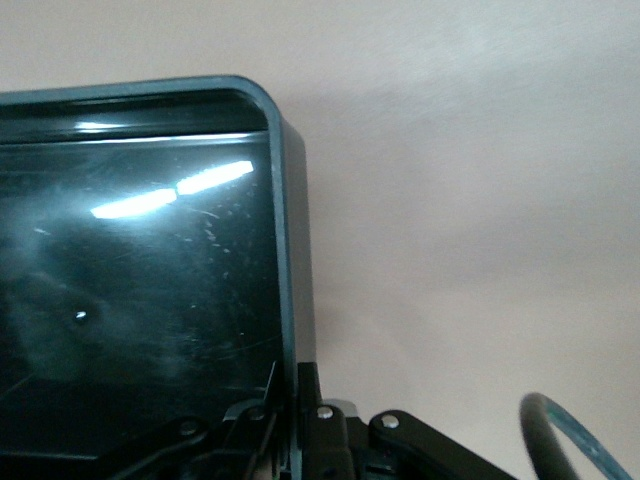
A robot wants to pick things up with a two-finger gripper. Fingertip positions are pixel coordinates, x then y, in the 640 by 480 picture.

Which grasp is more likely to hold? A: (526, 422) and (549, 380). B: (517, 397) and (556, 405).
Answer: A

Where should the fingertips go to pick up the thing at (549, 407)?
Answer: [[526, 421], [545, 381]]

